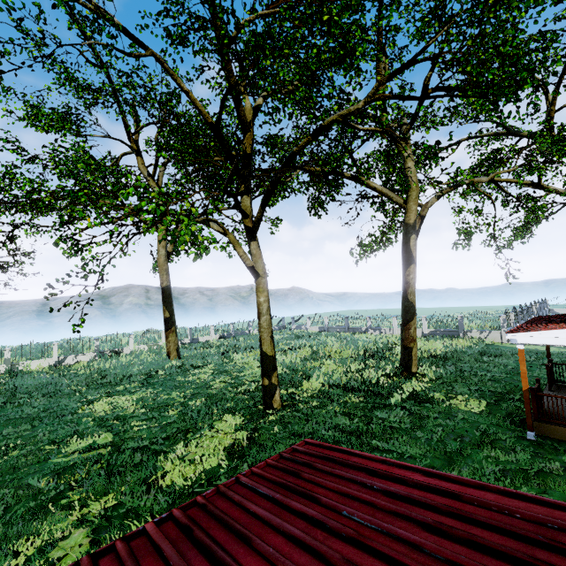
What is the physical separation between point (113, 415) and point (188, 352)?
1457cm

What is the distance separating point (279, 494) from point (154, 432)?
35.7ft

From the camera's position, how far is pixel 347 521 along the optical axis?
166 cm

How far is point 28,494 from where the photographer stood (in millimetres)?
7492

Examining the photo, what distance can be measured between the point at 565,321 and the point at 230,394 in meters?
14.0

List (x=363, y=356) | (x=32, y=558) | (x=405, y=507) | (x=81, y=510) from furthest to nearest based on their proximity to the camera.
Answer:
(x=363, y=356)
(x=81, y=510)
(x=32, y=558)
(x=405, y=507)

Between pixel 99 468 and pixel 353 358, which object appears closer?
pixel 99 468

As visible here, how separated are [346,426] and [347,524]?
31.4 ft

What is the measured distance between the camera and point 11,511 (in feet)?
22.5

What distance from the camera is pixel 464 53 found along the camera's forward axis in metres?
13.4

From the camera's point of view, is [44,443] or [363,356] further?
[363,356]

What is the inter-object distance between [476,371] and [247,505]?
17.8 m

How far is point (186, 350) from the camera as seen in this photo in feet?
93.9

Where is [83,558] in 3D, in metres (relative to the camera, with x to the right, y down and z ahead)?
(-1.17, 1.62, 1.67)

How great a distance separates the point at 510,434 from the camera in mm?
8906

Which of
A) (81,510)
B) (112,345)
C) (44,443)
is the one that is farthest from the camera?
(112,345)

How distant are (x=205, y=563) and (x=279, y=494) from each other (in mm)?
622

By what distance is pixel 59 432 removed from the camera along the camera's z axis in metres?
11.3

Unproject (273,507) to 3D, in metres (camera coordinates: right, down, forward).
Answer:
(-0.06, 1.51, 1.91)

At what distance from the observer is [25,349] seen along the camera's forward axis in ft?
130

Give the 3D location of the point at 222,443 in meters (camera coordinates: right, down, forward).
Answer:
(-1.98, 5.26, 9.27)

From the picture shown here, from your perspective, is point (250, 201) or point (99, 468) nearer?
point (99, 468)

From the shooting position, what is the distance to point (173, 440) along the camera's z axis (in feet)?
32.4
